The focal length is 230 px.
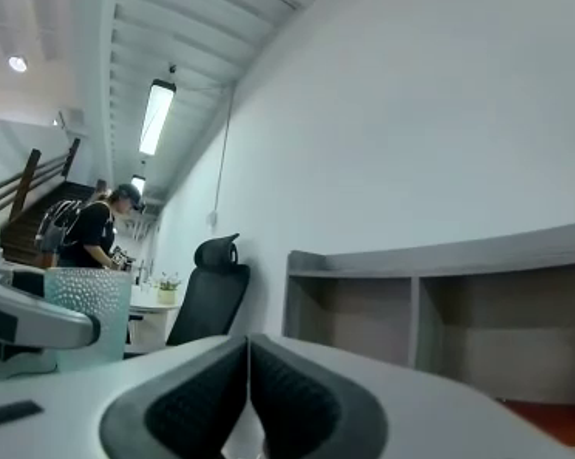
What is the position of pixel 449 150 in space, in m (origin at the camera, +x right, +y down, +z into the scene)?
(0.339, -0.157, 0.436)

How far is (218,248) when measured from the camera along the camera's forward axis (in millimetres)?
979

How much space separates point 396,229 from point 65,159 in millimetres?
6332

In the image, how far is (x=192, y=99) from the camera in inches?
75.48

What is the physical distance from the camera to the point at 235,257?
1072 mm

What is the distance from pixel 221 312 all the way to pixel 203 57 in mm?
1834

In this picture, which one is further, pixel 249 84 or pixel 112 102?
pixel 112 102

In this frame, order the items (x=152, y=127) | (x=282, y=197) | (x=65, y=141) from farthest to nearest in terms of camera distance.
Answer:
(x=65, y=141) → (x=152, y=127) → (x=282, y=197)

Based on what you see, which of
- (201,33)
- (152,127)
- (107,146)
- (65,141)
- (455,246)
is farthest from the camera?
(65,141)

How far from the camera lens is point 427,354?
335mm

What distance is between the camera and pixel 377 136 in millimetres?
590

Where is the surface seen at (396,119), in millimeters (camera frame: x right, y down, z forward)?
(284, -273, 549)

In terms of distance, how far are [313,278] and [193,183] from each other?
78.58 inches

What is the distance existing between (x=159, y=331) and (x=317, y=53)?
168.5 cm

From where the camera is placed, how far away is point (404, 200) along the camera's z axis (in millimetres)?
508

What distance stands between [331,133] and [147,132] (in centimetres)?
192.7

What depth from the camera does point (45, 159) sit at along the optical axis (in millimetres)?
2996

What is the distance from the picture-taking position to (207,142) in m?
2.09

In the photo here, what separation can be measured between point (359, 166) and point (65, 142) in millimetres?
6455

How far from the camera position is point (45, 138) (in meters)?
2.84

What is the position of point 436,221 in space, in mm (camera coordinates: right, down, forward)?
(299, -13, 443)

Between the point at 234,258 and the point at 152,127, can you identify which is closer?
the point at 234,258

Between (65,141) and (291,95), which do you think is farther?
(65,141)
